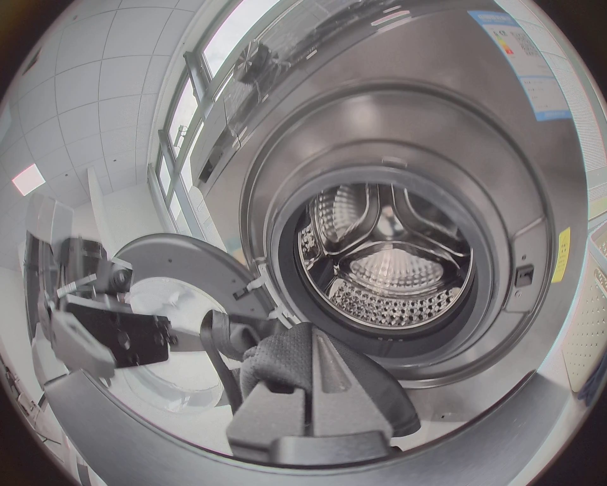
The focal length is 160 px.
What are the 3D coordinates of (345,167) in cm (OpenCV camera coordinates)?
(4.1, -7.5, 15.1)

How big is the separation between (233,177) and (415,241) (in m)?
0.45

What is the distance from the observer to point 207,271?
0.893 feet

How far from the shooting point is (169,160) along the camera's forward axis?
73.85 inches

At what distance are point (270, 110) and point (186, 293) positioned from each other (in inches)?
12.83

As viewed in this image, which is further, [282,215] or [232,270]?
[232,270]

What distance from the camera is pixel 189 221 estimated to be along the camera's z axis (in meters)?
2.18

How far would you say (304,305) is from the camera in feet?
1.05

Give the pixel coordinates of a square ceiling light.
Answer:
[28, 179]

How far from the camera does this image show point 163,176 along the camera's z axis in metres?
2.13

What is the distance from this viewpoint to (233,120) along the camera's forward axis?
18.9cm

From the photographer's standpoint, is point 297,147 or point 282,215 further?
point 282,215

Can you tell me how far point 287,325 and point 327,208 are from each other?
0.36 meters

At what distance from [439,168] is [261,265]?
1.019 ft

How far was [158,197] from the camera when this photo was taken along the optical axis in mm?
2265

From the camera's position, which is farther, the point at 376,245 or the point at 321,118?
the point at 376,245

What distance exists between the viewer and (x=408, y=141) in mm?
113

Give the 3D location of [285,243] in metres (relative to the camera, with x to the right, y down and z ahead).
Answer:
(-0.031, -0.001, 0.274)
